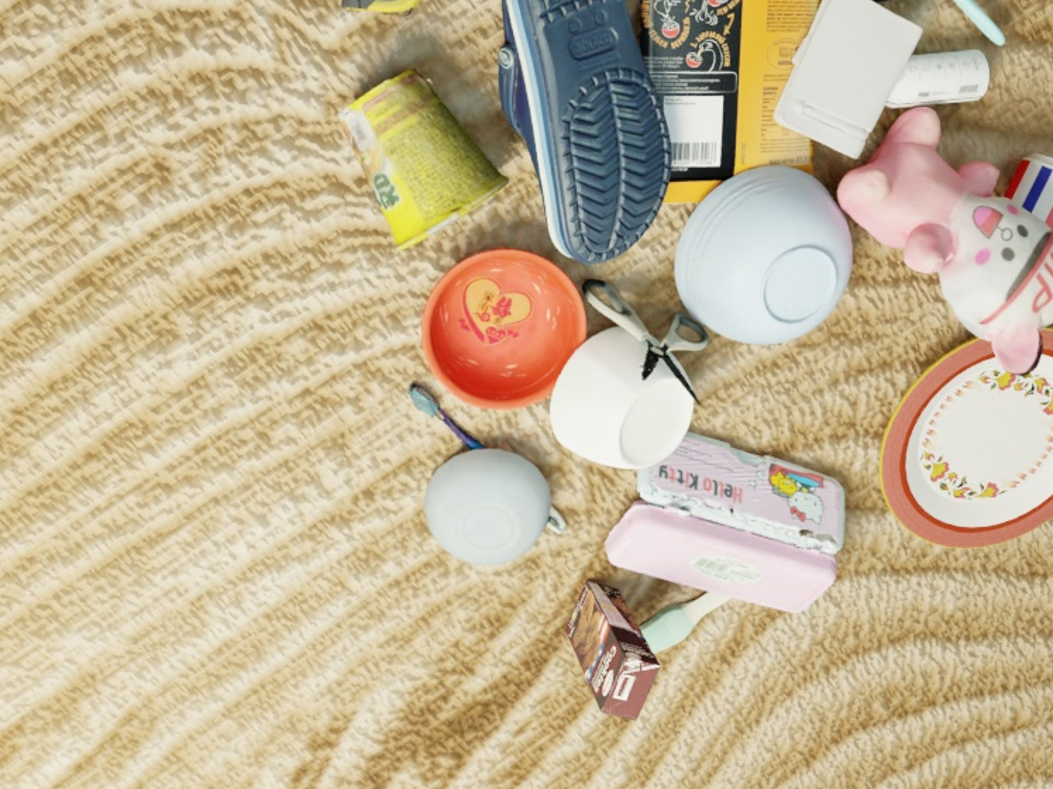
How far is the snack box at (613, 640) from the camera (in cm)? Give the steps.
Opposite edges: (581, 592), (640, 711)
Actual size ≈ 11.2 cm
Size in pixels = sqrt((640 - 581)^2 + (711 - 592)^2) = 133 px
Focal length ≈ 1290 px
Depth = focal length * actual size / size in pixels = 1290 * 11.2 / 133 = 108.6 cm
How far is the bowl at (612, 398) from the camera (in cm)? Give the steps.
Opposite edges: (565, 364), (678, 448)
Actual size ≈ 11.3 cm
Size in pixels = sqrt((678 - 565)^2 + (448 - 364)^2) = 141 px
Depth = focal length * actual size / size in pixels = 1290 * 11.3 / 141 = 103.4 cm
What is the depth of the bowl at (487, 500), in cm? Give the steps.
Opposite edges: (423, 506), (551, 506)
Actual size ≈ 10.6 cm
Size in pixels = 551 - 423 = 128 px
Depth = focal length * actual size / size in pixels = 1290 * 10.6 / 128 = 106.8 cm
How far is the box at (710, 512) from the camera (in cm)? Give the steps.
Opposite edges: (619, 519), (835, 579)
Actual size ≈ 19.6 cm
Size in pixels = sqrt((835 - 619)^2 + (579 - 519)^2) = 224 px
Depth = focal length * actual size / size in pixels = 1290 * 19.6 / 224 = 112.9 cm
